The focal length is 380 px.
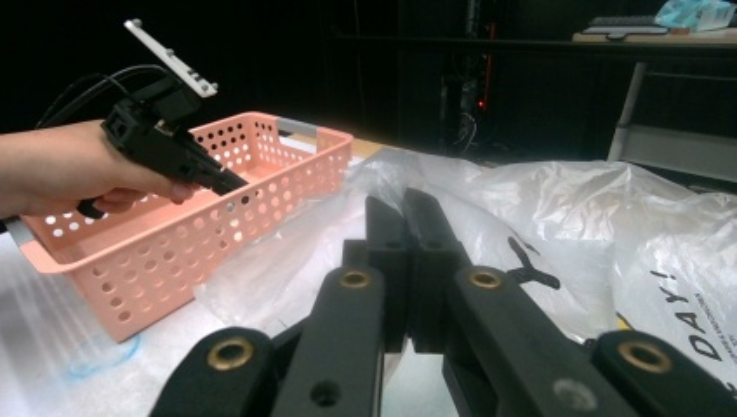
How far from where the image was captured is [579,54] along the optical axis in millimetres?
935

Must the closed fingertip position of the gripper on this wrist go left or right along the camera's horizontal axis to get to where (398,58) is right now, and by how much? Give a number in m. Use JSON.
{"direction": "right", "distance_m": 0.104}

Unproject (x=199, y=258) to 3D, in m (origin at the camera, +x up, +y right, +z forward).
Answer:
(-0.042, -0.142, 0.318)

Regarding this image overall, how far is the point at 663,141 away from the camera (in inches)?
55.12

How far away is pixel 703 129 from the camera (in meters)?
1.32

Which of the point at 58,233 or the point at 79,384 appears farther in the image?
the point at 58,233

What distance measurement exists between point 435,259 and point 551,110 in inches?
75.98

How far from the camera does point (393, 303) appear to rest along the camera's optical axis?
0.08 metres

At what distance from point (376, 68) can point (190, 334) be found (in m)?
1.30

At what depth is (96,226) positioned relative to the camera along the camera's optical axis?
0.43 meters

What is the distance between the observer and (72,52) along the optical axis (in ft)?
2.92

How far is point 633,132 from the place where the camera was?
1.44m

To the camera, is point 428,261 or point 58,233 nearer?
point 428,261

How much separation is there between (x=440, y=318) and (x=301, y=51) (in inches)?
60.32

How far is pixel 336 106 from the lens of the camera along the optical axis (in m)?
1.55

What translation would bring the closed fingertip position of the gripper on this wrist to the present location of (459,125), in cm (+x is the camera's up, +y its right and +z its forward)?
(44.5, 48.1, 190.0)

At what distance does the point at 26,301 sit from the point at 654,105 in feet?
5.82

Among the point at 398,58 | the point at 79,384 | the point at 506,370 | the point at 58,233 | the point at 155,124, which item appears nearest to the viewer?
the point at 506,370

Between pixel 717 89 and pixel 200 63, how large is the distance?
1.69 meters

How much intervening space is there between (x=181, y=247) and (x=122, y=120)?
112 millimetres

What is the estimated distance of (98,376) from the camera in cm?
26.8

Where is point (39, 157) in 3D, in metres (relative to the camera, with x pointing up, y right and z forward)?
(0.038, -0.246, 0.281)

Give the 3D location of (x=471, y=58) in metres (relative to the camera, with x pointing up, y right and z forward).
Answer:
(0.790, 0.548, 1.984)

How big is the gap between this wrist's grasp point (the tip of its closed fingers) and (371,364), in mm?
63

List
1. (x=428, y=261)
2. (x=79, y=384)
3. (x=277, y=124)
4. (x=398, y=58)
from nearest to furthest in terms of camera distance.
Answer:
(x=428, y=261) < (x=79, y=384) < (x=277, y=124) < (x=398, y=58)

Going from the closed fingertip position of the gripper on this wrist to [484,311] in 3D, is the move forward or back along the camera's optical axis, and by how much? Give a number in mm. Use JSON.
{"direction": "back", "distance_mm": 50}
